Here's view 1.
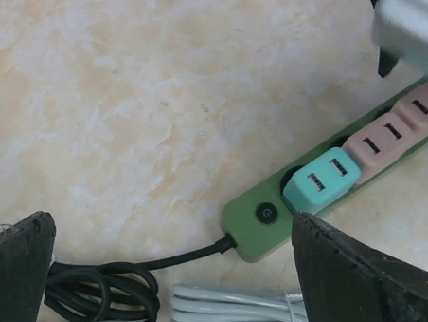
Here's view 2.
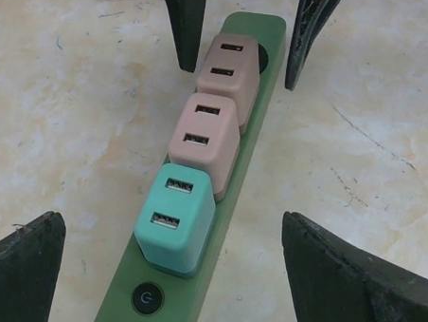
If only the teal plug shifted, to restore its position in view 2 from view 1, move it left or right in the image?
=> left
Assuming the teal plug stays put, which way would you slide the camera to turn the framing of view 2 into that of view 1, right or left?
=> left
